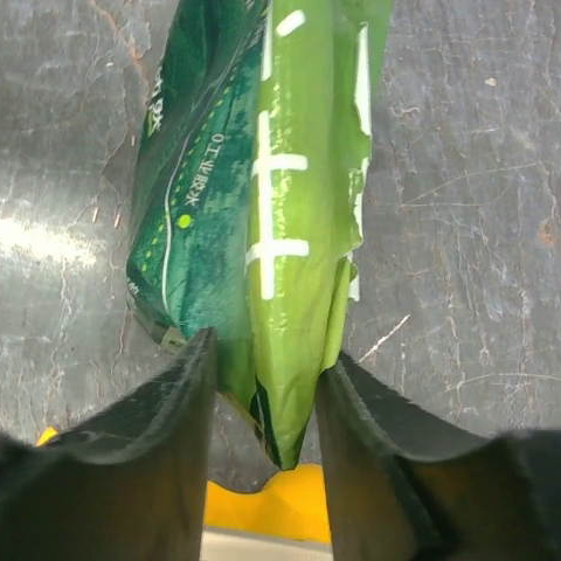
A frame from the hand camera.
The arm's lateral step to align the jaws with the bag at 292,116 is 0.007 metres to the right.
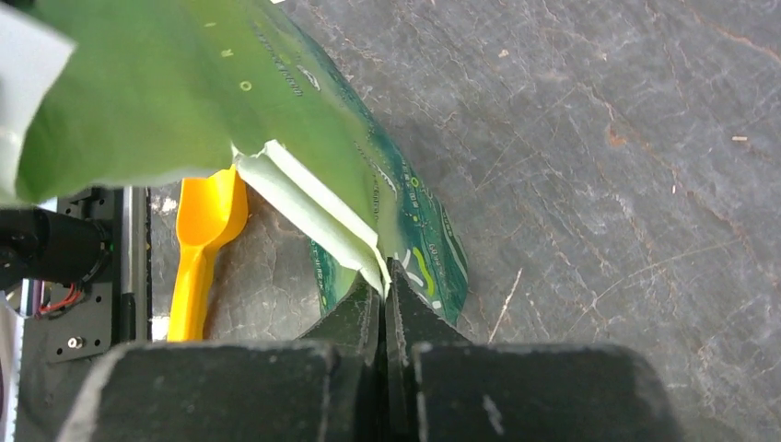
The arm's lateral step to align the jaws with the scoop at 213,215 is 0.150 metres to the left.
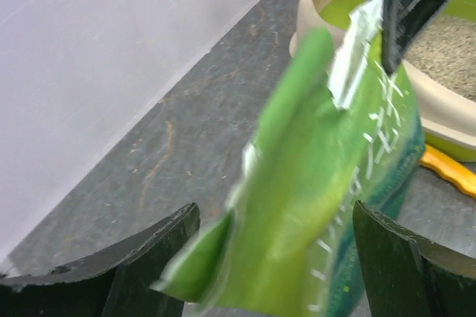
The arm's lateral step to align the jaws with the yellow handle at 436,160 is 0.200 metres to the right.
